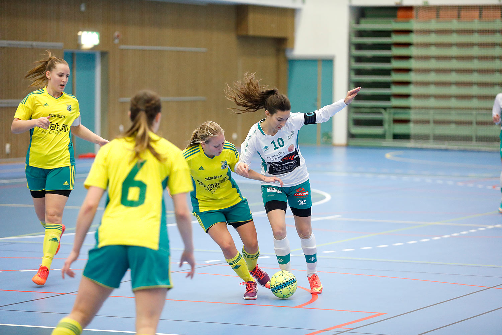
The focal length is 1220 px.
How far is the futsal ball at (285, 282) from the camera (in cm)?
1000.9
